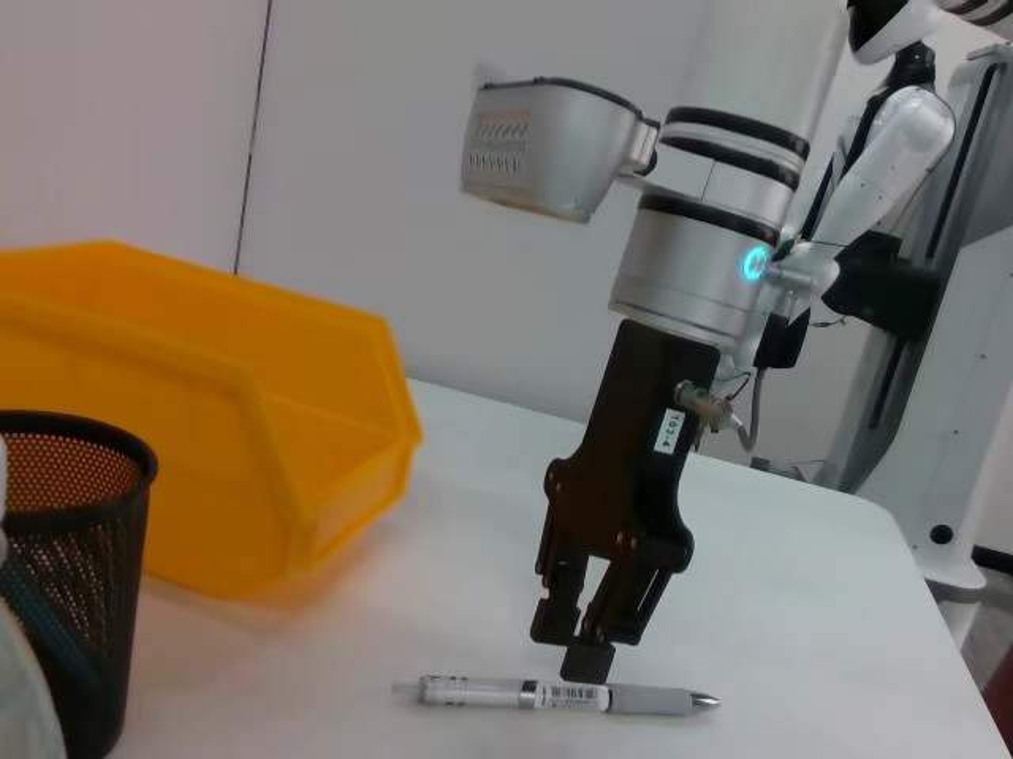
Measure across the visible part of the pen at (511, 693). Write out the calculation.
Actual size: about 15.2 cm
Edges: (393, 688), (718, 703)
Size in the image = sqrt((718 - 393)^2 + (703 - 688)^2) = 325 px
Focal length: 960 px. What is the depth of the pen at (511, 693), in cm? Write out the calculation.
Depth = focal length * actual size / size in the image = 960 * 15.2 / 325 = 44.9 cm
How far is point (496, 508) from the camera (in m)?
0.617
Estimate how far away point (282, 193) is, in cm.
87.5
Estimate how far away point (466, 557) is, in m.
0.543
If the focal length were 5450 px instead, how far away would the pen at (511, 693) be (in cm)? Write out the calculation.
Depth = focal length * actual size / size in the image = 5450 * 15.2 / 325 = 254.9 cm
